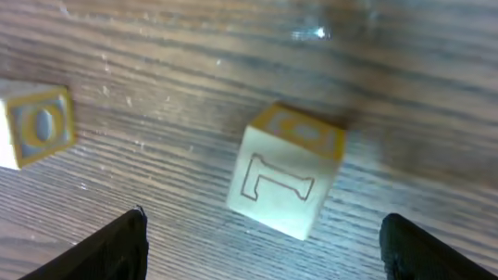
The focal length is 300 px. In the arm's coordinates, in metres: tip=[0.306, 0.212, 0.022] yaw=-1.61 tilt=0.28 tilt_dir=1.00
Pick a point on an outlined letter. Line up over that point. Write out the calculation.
Outlined letter: at (288, 174)
Spot straight below the gripper: (272, 223)
Offset right in the image ~ 0.004 m
Offset up in the image ~ 0.018 m
Image right, in the arm's axes = (cos(yaw), sin(yaw)) = (cos(-1.61), sin(-1.61)) = (-0.039, -0.999)
Image up, in the arm's axes = (-sin(yaw), cos(yaw)) = (0.999, -0.039)
Move = offset right * image right + offset up * image up = 0.004 * (-0.039, -0.999) + 0.018 * (0.999, -0.039) = (0.018, -0.005) m
Target = tip + move = (0.306, 0.212) + (0.018, -0.005) = (0.324, 0.207) m
Distance to move = sqrt(0.018**2 + (-0.005)**2) = 0.019 m
Lined up before the move (within 0.02 m)? 0.019 < 0.02, so yes
